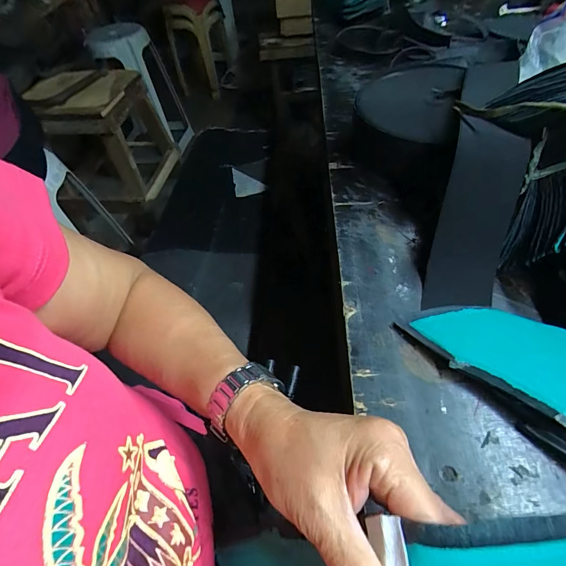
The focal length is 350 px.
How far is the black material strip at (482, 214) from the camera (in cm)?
36.1
